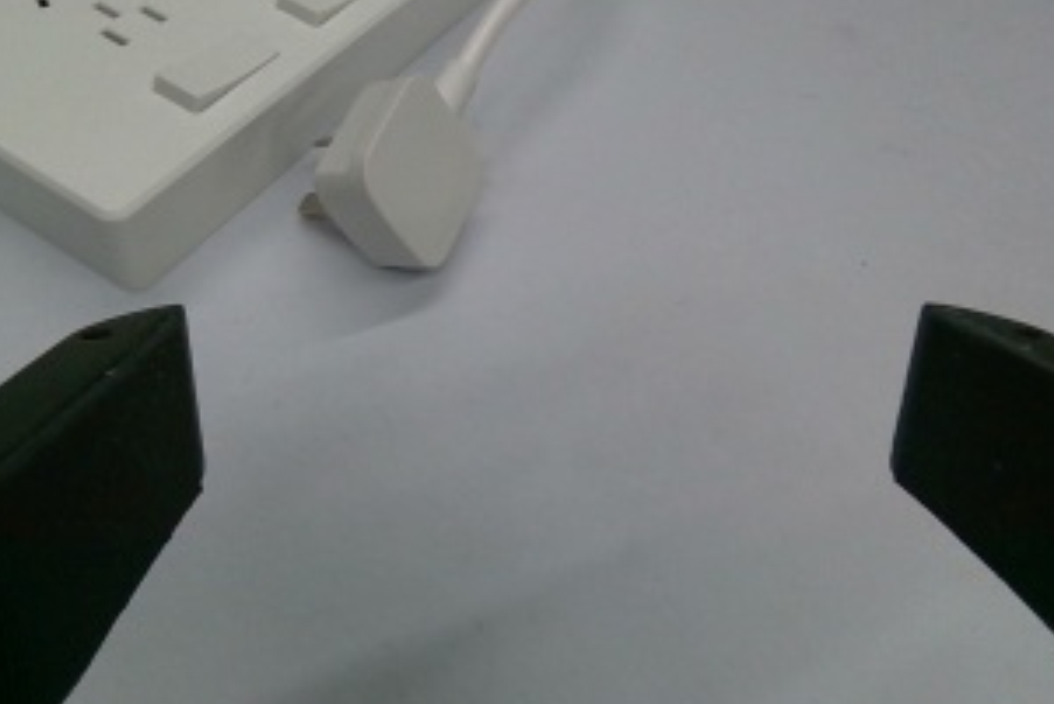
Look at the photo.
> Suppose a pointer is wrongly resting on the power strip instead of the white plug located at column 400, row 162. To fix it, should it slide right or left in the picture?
Right
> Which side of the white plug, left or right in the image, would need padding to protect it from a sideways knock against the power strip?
Left
